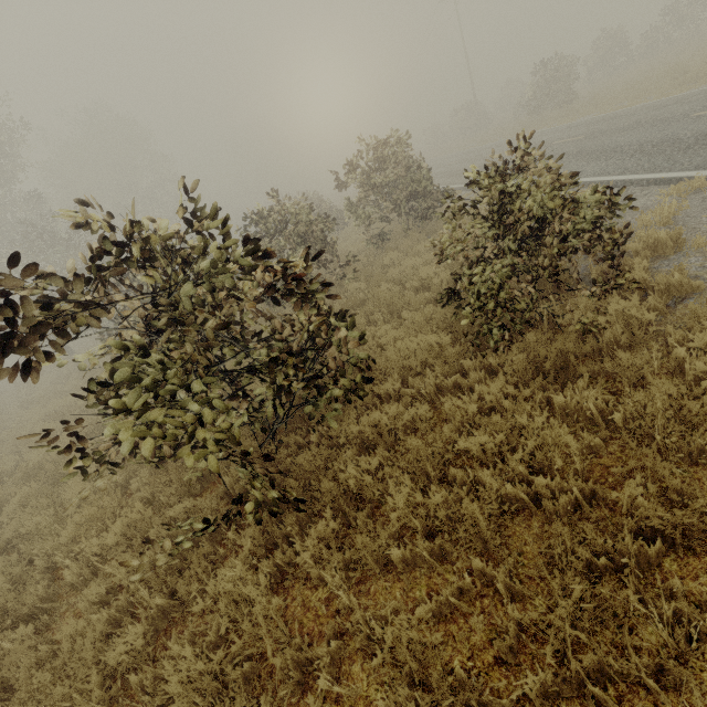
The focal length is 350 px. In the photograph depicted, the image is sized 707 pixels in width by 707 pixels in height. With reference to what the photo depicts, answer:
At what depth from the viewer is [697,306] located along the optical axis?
3.84m

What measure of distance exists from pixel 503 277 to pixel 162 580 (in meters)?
5.55

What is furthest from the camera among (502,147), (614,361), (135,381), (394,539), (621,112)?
(502,147)

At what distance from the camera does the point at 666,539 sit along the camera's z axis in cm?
263

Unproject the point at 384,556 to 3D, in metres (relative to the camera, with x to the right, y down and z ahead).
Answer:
(0.30, 1.92, 3.34)

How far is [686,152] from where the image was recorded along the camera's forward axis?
784 cm

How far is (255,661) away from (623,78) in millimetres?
33311

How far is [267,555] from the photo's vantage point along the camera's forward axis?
412 centimetres

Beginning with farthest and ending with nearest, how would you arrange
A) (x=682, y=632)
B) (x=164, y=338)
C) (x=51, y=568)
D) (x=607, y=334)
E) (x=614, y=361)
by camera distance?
(x=51, y=568) > (x=607, y=334) > (x=614, y=361) > (x=164, y=338) > (x=682, y=632)

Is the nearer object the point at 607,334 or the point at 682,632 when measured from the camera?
the point at 682,632

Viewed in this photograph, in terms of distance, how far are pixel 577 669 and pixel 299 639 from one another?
6.97 feet

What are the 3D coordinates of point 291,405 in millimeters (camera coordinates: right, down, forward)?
(-896, 753, 5074)

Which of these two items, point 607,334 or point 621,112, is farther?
point 621,112

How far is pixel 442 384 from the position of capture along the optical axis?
5.04m

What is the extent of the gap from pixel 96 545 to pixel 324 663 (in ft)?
13.0

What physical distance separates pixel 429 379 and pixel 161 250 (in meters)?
3.76

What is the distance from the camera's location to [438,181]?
20734mm

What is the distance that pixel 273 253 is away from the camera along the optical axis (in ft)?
12.0

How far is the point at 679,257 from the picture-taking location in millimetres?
5160

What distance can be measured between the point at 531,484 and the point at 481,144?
33.4 meters

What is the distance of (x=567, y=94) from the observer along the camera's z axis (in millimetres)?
22938
